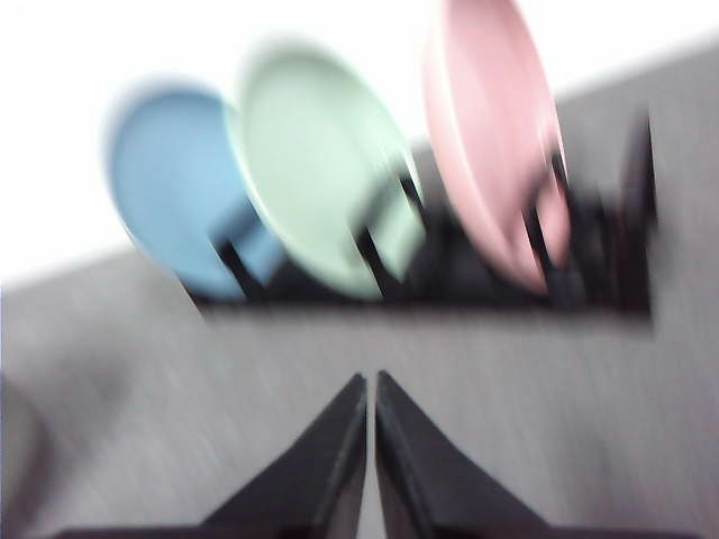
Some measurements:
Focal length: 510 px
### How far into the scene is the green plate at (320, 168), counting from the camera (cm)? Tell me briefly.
That's 42.0 centimeters.

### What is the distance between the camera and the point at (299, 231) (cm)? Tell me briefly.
The camera is 37.1 centimeters from the point at (299, 231).

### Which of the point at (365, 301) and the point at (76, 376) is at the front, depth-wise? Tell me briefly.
the point at (365, 301)

